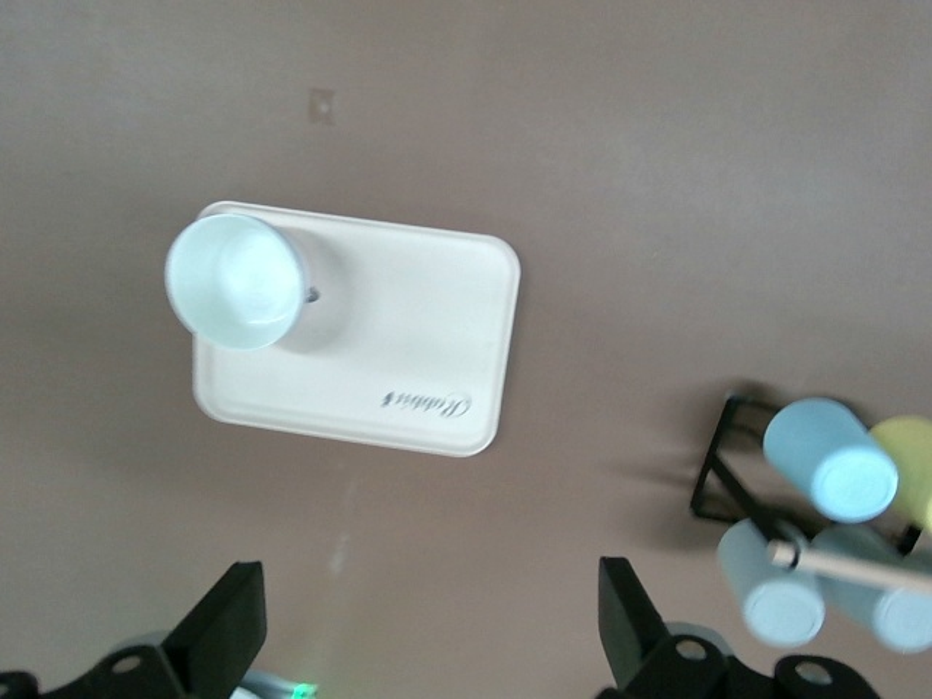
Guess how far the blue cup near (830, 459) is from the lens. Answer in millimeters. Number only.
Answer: 403
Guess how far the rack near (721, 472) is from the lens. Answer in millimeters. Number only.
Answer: 526
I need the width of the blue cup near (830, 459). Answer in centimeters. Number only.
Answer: 6.9
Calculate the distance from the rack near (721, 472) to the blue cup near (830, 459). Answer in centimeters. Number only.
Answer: 13.1
